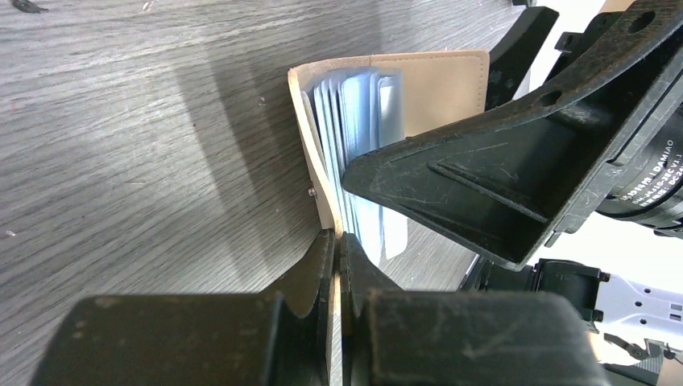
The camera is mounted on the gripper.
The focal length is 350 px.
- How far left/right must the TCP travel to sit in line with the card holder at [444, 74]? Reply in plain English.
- To be in line with the card holder at [444, 74], the fingertips should slide 5.4 centimetres right.
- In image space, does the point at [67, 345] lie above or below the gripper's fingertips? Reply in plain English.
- In the image, the point at [67, 345] is below the gripper's fingertips.
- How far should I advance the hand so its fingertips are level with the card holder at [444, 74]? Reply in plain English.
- The forward offset of the card holder at [444, 74] from the gripper's fingertips along the approach axis is 7.2 centimetres.
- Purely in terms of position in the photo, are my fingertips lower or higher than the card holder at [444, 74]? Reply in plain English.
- In the photo, the fingertips appear lower than the card holder at [444, 74].
